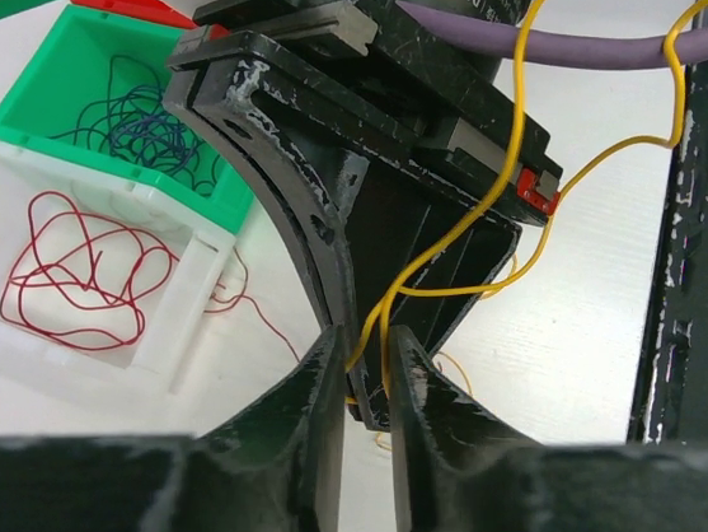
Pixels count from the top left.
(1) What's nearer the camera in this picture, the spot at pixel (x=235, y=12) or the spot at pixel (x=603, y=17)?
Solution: The spot at pixel (x=235, y=12).
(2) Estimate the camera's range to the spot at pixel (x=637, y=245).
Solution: About 38.3 centimeters.
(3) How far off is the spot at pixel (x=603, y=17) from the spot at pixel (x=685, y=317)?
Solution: About 26.2 centimeters.
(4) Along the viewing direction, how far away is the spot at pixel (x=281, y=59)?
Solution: About 11.4 centimeters.
